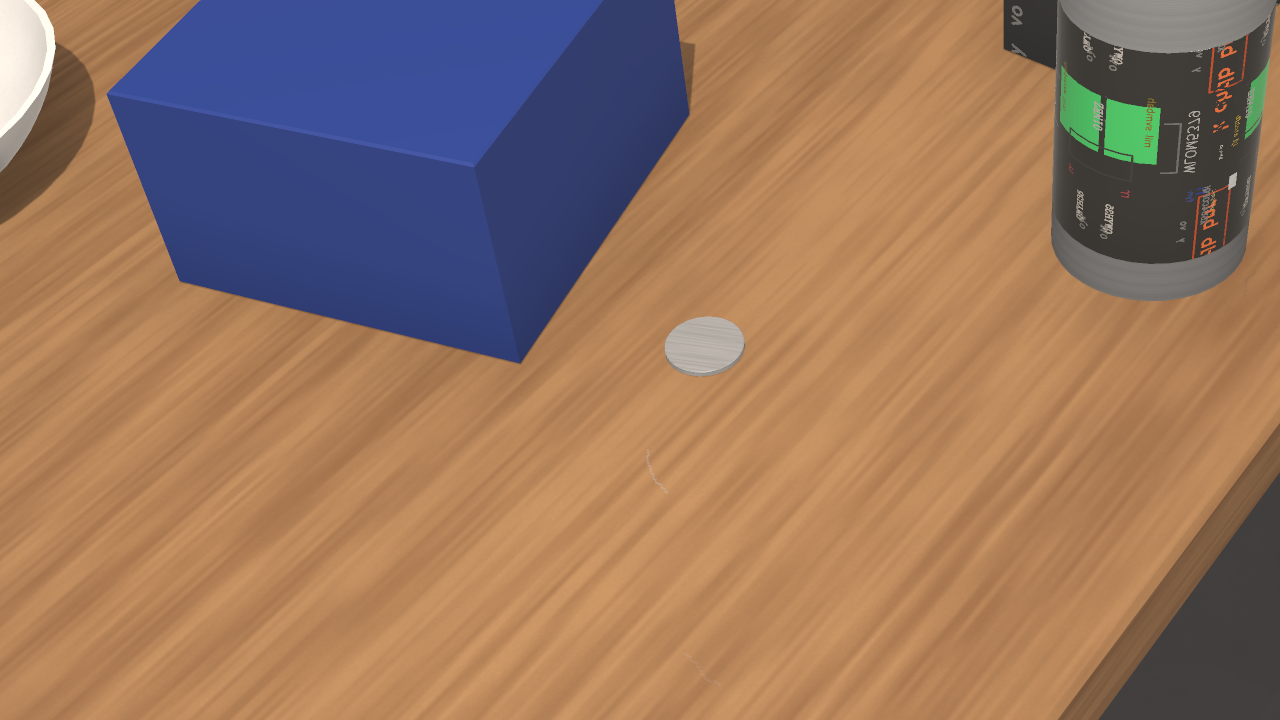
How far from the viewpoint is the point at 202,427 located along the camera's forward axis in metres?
0.588

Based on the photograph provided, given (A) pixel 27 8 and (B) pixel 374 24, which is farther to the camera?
(A) pixel 27 8

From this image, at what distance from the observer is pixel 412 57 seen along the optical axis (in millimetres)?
578

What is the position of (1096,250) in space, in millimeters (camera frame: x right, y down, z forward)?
(136, -33, 572)

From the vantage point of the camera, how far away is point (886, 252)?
1.989 ft

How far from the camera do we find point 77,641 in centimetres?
53.3

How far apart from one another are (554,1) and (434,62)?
0.044 m

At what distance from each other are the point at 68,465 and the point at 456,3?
0.605 ft

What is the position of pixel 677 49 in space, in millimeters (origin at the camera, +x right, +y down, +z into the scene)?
(13, -105, 648)

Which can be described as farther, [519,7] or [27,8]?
[27,8]

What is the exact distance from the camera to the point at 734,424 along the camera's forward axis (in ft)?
1.841

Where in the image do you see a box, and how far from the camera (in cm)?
(402, 153), 54.6 cm

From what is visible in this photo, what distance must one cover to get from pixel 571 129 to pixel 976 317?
13.5 centimetres

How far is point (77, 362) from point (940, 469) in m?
0.277

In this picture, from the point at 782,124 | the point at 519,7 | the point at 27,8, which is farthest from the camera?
the point at 27,8

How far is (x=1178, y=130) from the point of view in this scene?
0.531 metres

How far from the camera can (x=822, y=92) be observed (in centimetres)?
67.0

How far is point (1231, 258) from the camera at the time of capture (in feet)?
1.885
